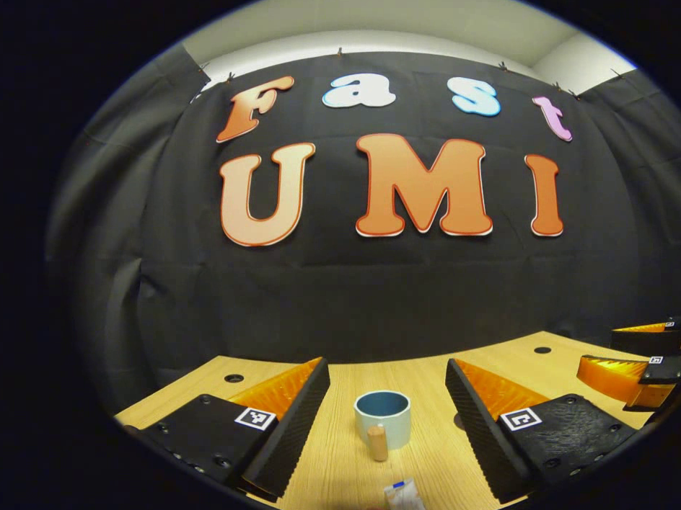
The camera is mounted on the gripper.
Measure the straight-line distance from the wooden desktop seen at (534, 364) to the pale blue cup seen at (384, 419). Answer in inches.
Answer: approximately 17.3 inches
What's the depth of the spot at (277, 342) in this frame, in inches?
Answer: approximately 25.0 inches
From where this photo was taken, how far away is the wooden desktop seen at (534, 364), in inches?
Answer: approximately 13.7 inches
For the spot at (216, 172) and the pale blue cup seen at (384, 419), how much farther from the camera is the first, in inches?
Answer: approximately 16.8 inches
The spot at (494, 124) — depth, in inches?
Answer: approximately 19.4 inches
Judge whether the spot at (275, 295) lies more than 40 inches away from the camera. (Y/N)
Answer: N
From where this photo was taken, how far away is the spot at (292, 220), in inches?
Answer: approximately 23.5 inches
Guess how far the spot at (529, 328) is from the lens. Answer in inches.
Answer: approximately 20.4 inches
